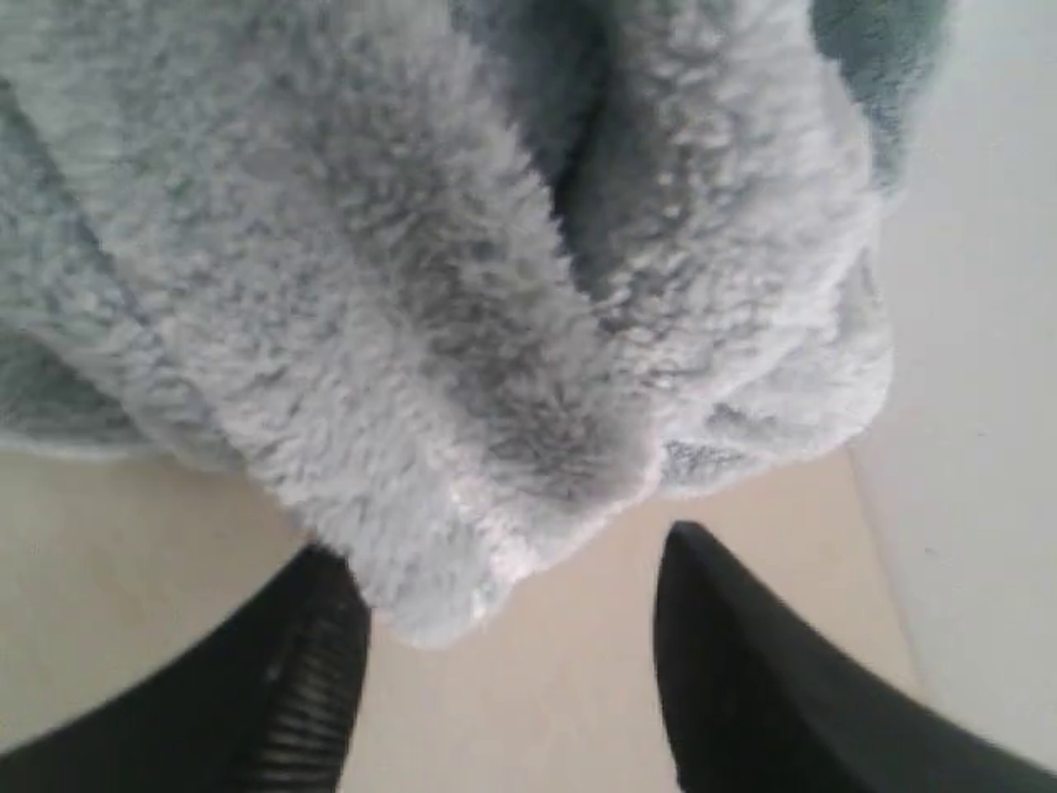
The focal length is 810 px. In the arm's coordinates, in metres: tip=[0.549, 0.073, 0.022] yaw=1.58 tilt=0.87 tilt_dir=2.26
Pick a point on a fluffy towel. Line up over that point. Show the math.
Fluffy towel: at (474, 273)
Going straight down, the gripper lands at: (522, 579)
Error right in the picture: about -0.028 m
Error up in the picture: about 0.037 m
Picture right, in the arm's axes = (cos(yaw), sin(yaw)) = (cos(1.58), sin(1.58)) = (-0.009, 1.000)
Picture up, in the arm's axes = (-sin(yaw), cos(yaw)) = (-1.000, -0.009)
Move = error right * picture right + error up * picture up = -0.028 * (-0.009, 1.000) + 0.037 * (-1.000, -0.009) = (-0.037, -0.028) m
Target = tip + move = (0.549, 0.073) + (-0.037, -0.028) = (0.512, 0.045) m
Distance to move = sqrt((-0.037)^2 + (-0.028)^2) = 0.046 m
Lined up before moving (within 0.02 m)? 0.046 >= 0.02, so no
